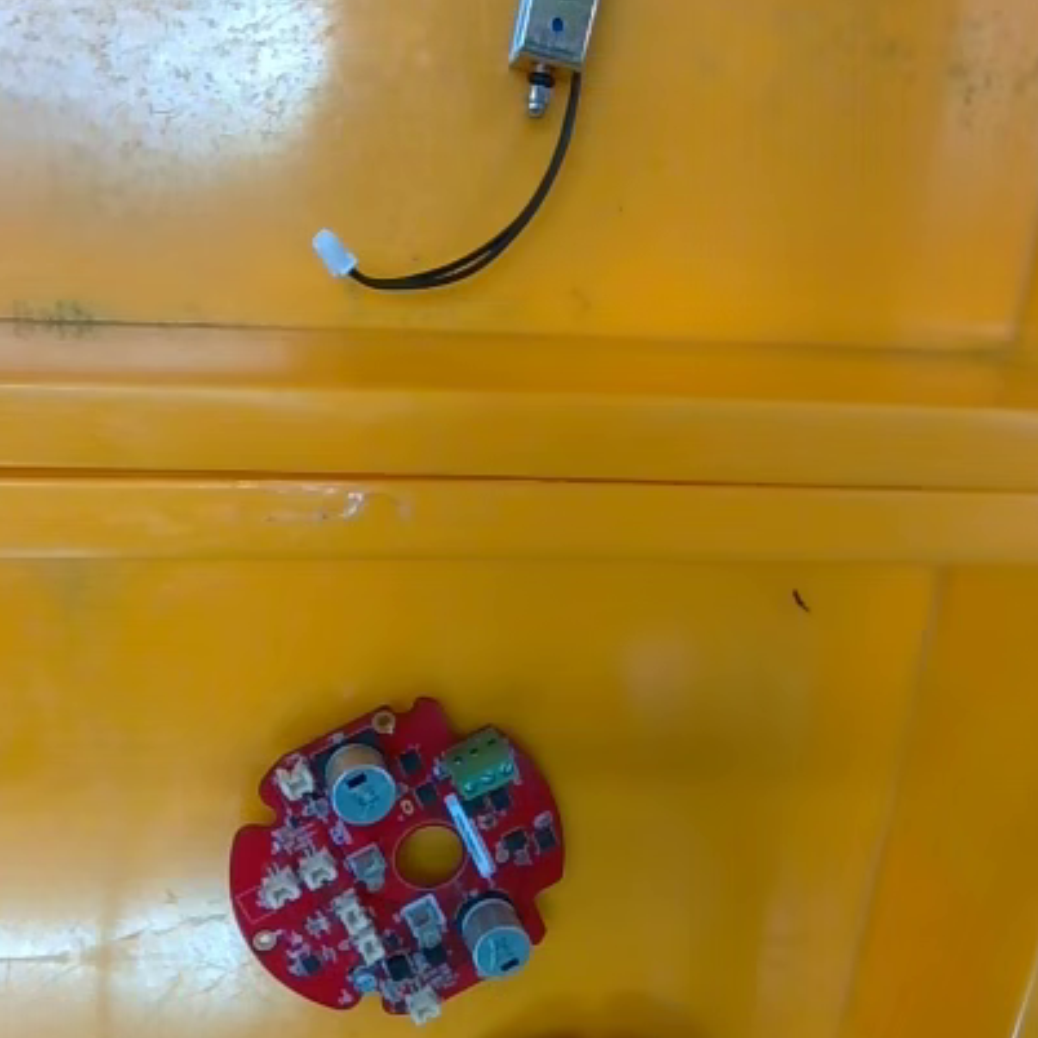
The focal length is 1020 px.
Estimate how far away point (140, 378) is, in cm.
18.2
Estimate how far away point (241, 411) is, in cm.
17.5
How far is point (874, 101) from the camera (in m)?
0.224
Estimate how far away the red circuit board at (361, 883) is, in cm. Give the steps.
Physical size ~ 9.2 cm
Edges: (256, 957), (533, 763)
Apparent size = sqrt((533 - 256)**2 + (957 - 763)**2) = 338 px
Depth = focal length * physical size / apparent size = 1020 * 9.2 / 338 = 27.8 cm
